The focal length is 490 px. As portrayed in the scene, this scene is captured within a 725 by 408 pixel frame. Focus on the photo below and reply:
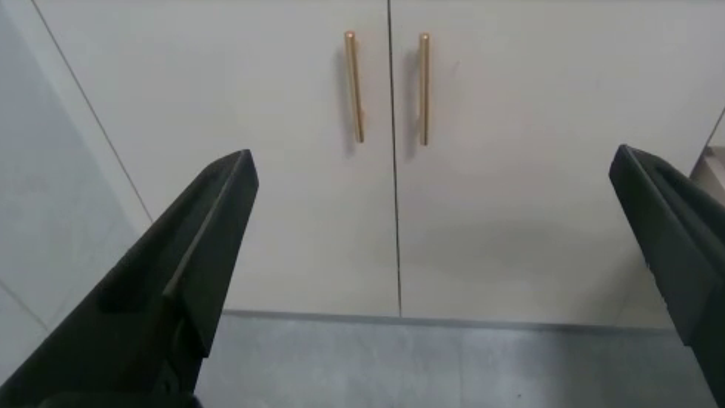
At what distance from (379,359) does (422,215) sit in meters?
0.41

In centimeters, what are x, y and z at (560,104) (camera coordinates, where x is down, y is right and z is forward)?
(-12.3, 24.2, 57.4)

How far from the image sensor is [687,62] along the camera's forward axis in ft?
1.69

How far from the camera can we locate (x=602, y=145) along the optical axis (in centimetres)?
61.1

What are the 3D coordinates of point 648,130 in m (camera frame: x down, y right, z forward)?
(-0.093, 0.364, 0.586)

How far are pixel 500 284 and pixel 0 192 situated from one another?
0.73 metres

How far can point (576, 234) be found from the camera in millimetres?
739

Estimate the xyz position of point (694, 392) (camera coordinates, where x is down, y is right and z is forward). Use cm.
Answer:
(36.9, 64.7, 90.5)

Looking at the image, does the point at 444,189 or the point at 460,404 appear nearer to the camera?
the point at 444,189

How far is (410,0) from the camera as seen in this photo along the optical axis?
19.84 inches

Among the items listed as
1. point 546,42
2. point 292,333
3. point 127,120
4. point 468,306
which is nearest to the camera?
point 546,42

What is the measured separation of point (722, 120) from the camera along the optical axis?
0.56 metres

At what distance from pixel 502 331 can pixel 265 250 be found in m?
0.53

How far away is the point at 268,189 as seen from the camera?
2.425 feet

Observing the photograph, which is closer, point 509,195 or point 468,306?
point 509,195

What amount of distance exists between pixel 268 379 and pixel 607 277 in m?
0.68

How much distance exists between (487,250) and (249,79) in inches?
17.88

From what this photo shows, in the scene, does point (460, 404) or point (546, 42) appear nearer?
point (546, 42)

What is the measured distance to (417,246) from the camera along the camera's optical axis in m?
0.80

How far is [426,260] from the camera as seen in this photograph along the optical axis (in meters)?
0.83

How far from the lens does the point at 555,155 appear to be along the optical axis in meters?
0.63

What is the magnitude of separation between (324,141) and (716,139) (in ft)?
1.68

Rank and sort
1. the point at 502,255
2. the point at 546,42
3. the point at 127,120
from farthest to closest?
1. the point at 502,255
2. the point at 127,120
3. the point at 546,42
